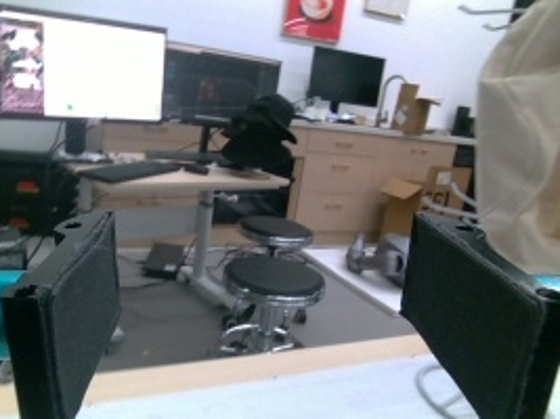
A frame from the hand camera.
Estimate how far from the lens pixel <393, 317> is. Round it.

2.1 metres

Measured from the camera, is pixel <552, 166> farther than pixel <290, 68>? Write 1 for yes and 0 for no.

0

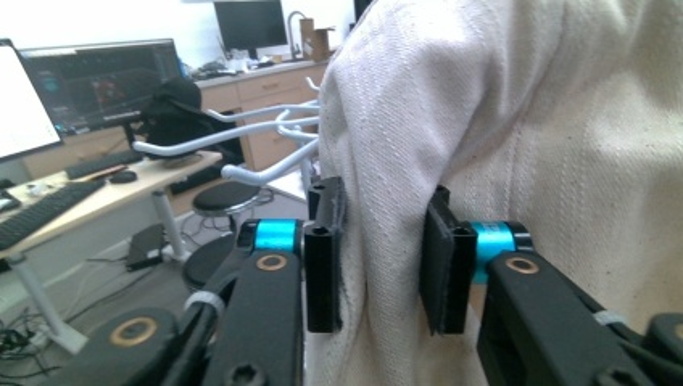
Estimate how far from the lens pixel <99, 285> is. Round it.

1.8 metres

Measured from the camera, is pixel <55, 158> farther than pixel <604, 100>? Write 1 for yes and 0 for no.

1

